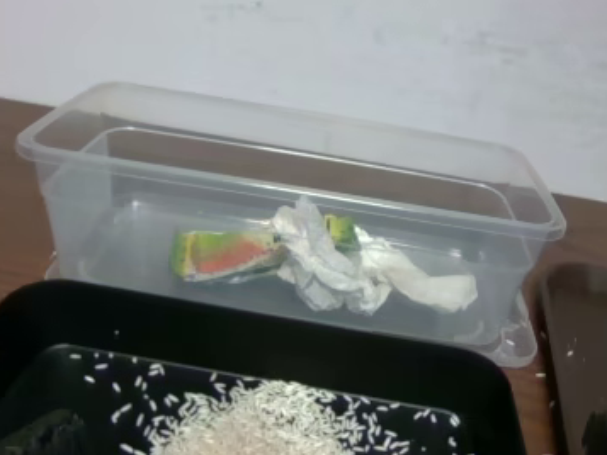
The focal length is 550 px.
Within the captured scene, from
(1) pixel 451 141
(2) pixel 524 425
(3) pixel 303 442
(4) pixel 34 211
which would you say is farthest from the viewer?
(4) pixel 34 211

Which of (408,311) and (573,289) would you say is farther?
(573,289)

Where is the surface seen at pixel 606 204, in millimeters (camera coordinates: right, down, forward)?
(338, -26, 596)

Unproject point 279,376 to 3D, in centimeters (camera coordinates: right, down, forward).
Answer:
(-1.3, 8.7, 32.2)

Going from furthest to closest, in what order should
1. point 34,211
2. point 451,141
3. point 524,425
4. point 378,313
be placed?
point 34,211, point 451,141, point 378,313, point 524,425

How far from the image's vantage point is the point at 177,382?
0.315 m

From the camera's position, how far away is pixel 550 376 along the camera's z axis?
0.347m

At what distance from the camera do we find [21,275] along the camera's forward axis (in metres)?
0.385

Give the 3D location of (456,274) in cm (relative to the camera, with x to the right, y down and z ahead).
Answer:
(9.7, 3.0, 34.2)

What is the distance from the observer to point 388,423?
0.303m

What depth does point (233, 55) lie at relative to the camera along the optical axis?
596 millimetres

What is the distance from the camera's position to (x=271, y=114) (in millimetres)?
426

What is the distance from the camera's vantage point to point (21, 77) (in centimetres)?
64.8

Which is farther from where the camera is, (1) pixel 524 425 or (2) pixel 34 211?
(2) pixel 34 211

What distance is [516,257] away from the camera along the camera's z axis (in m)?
0.322

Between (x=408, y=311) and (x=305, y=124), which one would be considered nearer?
(x=408, y=311)

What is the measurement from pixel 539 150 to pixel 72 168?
0.477 meters

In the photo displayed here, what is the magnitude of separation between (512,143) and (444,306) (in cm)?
30.8

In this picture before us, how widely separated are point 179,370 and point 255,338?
0.049m

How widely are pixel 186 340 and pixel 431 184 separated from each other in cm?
21.8

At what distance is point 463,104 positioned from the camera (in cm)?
58.2

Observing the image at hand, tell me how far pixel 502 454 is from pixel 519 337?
11.9cm

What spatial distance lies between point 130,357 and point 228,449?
0.294 feet
